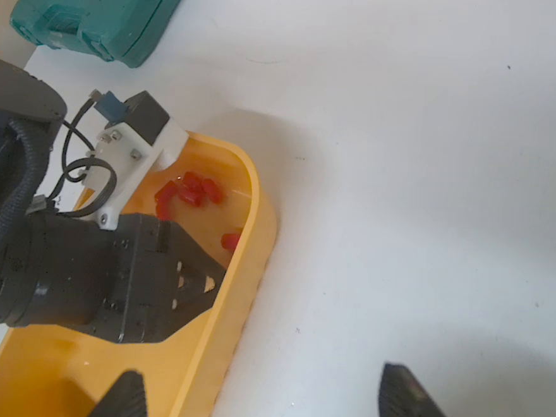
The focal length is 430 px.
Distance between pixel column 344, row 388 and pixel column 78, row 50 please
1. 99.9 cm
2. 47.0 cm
2. 47.0 cm
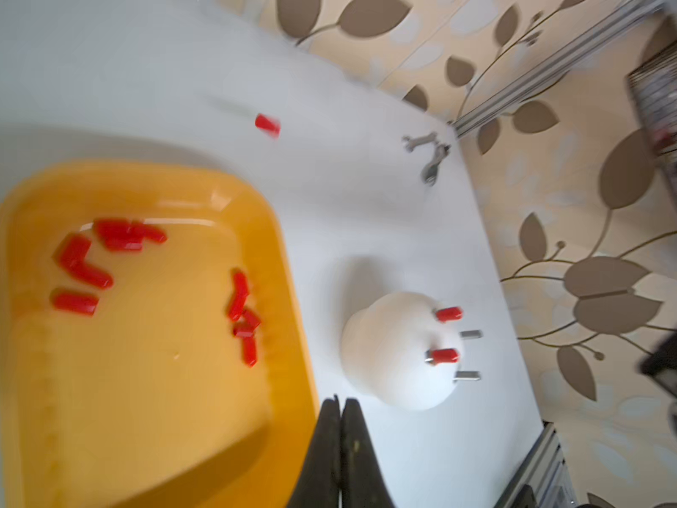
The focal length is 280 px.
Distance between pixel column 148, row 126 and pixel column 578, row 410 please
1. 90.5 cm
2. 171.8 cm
1. 90.5 cm
